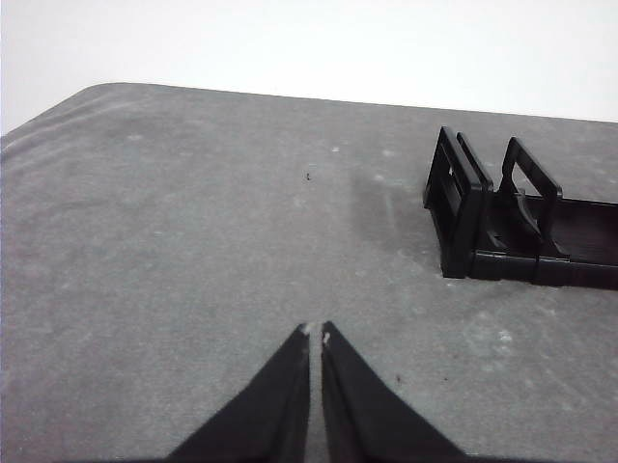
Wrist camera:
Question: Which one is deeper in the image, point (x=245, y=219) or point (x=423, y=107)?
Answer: I'd go with point (x=423, y=107).

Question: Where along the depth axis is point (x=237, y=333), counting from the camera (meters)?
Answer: Maybe 0.273 m.

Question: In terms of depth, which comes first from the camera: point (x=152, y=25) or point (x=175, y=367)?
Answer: Point (x=175, y=367), by the look of it.

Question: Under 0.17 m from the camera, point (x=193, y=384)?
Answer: No

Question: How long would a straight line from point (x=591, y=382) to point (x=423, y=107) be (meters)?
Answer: Estimated: 0.526 m.

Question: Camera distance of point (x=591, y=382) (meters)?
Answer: That's 0.261 m.

